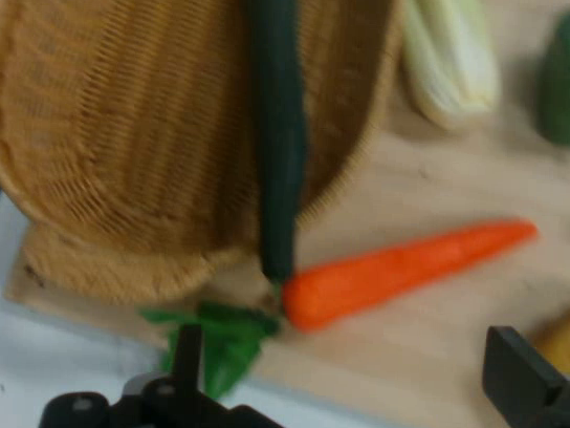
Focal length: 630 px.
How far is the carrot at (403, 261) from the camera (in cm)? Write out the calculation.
True span ≈ 16.1 cm
Edge pixels: (286, 310), (506, 220)
Span in pixels = √((506 − 286)² + (310 − 220)²) = 238 px
Depth = focal length × true span / span in pixels = 630 × 16.1 / 238 = 42.6 cm
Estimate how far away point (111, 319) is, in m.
0.43
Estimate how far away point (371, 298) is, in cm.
39.5
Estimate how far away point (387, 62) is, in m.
0.39
